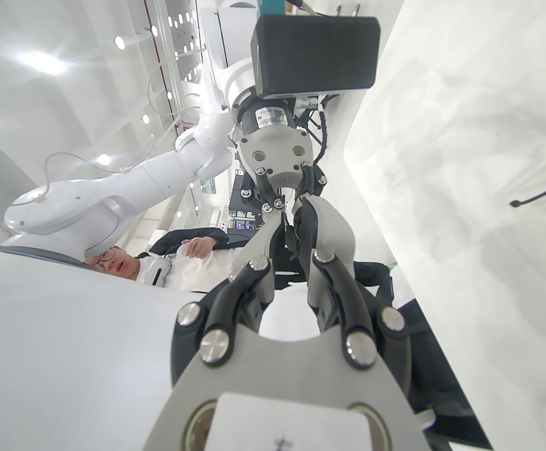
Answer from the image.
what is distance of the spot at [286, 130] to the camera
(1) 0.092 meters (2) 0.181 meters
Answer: 2
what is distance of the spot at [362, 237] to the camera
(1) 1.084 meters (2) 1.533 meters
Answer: 2
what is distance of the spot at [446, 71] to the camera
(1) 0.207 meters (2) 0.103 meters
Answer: 1
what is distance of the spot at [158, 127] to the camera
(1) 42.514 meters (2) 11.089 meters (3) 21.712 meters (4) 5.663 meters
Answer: 4
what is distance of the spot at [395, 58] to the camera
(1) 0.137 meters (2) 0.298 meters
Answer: 2
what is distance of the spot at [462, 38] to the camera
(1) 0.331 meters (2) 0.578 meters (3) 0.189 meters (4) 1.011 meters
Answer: 3
